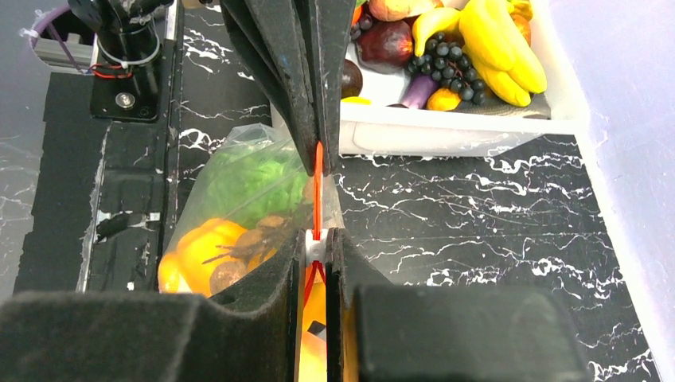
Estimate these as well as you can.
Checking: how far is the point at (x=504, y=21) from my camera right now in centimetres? approximately 43.9 cm
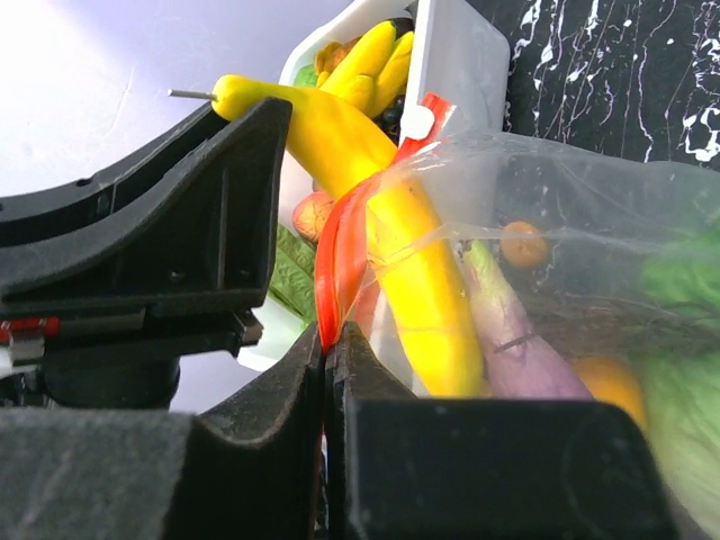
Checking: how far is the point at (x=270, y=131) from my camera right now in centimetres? approximately 19.2 cm
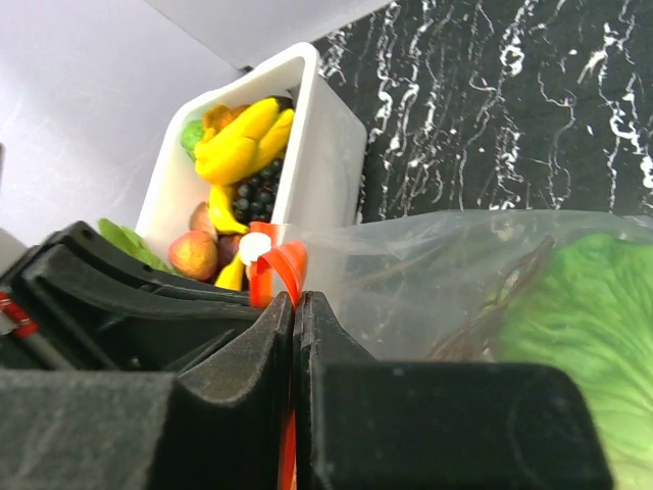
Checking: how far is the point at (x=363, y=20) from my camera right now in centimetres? approximately 69.7 cm
